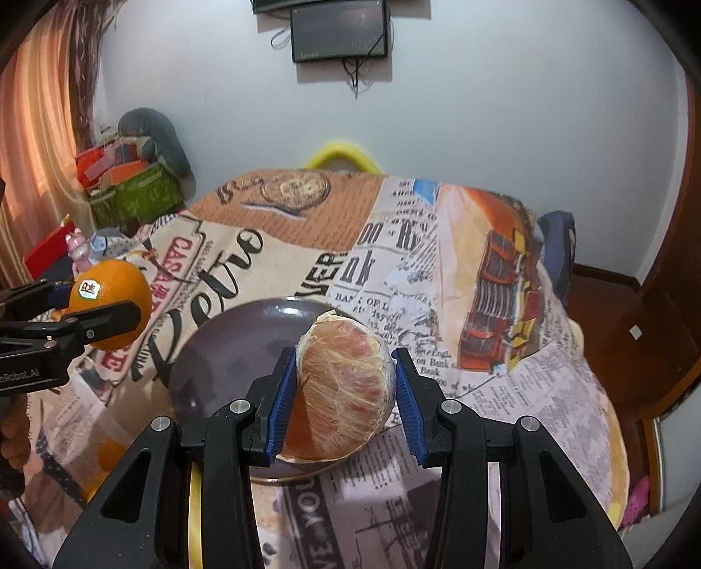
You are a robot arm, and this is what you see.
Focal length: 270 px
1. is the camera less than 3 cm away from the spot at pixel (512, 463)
No
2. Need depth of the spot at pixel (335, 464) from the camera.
15.4 cm
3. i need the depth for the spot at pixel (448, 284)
29.7 cm
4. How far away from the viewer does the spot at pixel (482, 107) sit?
83.2 cm
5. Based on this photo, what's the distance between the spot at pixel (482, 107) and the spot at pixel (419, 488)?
125.2 cm
